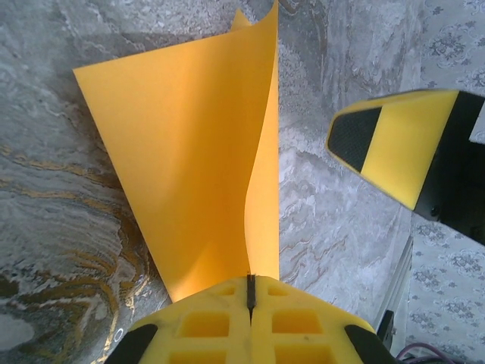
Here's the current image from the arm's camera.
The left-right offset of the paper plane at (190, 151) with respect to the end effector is 2 centimeters to the left.
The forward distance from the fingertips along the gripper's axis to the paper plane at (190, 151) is 2 centimeters.
